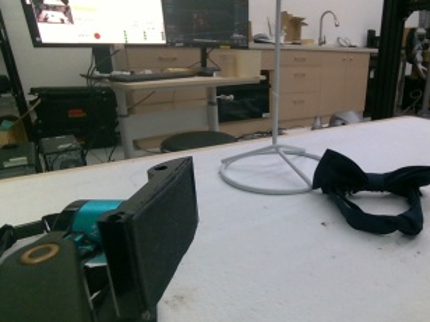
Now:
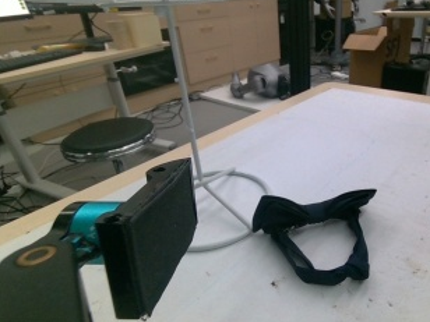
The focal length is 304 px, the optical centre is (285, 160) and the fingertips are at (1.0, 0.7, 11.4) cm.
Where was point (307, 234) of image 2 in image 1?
[364, 200]
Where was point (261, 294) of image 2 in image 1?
[310, 228]
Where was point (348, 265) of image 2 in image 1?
[399, 216]
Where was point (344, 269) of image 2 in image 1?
[394, 218]
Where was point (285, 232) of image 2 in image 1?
[343, 194]
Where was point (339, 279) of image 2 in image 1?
[389, 229]
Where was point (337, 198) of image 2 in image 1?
[396, 171]
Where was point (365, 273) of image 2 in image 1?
[416, 226]
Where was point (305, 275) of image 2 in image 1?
[354, 218]
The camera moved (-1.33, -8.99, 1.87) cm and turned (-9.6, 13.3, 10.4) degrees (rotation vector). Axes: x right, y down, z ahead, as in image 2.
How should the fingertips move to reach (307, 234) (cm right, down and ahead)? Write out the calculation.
Same point in image 1: (364, 200)
Lens distortion: small
Corrected for the turn = (364, 200) rotated by (9.6, -13.3, -10.4) degrees = (293, 140)
Disparity in y = 140 − 234 = -94 px
Pixels from centre = 140 − 160 = -20 px
Depth = (focal length × move down − pixels from centre × move ahead) / disparity = (304 × (-8.99) − (-20) × 1.87) / (-94) = (-2732.96 − (-37.4)) / (-94) = -2695.56 / (-94) = 28.7 cm
Right of the camera = (x − centre x) × depth / focal length = (307 − 285) × 28.7 / 304 = 2.1 cm
Down from the camera = (y − centre y) × depth / focal length = (234 − 160) × 28.7 / 304 = 7.0 cm
Offset = (right, down, depth) − fingertips = (2.1, 7.0, 28.7) − (1.0, 0.7, 11.4) = (1.1, 6.3, 17.3) cm
Would closing now pinch that exact spot? no
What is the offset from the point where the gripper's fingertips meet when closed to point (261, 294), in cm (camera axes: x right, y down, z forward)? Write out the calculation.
Same point in image 1: (310, 228)
Lens distortion: small
Corrected for the turn = (310, 228) rotated by (9.6, -13.3, -10.4) degrees = (247, 177)
Disparity in y = 177 − 294 = -117 px
Pixels from centre = 177 − 160 = 17 px
Depth = (focal length × move down − pixels from centre × move ahead) / disparity = (304 × (-8.99) − 17 × 1.87) / (-117) = (-2732.96 − 31.79) / (-117) = -2764.75 / (-117) = 23.6 cm
Right of the camera = (x − centre x) × depth / focal length = (261 − 285) × 23.6 / 304 = -1.9 cm
Down from the camera = (y − centre y) × depth / focal length = (294 − 160) × 23.6 / 304 = 10.4 cm
Offset = (right, down, depth) − fingertips = (-1.9, 10.4, 23.6) − (1.0, 0.7, 11.4) = (-2.9, 9.7, 12.2) cm
Would closing now pinch that exact spot? no
